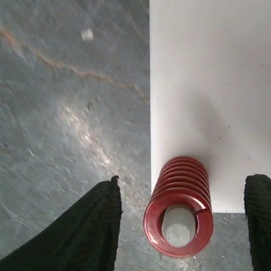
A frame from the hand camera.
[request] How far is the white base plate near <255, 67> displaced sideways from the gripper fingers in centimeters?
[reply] right by 4.8
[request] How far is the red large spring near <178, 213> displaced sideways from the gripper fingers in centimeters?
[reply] right by 0.4
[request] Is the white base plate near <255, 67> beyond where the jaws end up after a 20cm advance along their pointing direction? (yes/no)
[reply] no
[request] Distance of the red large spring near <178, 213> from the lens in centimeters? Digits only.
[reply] 12.2
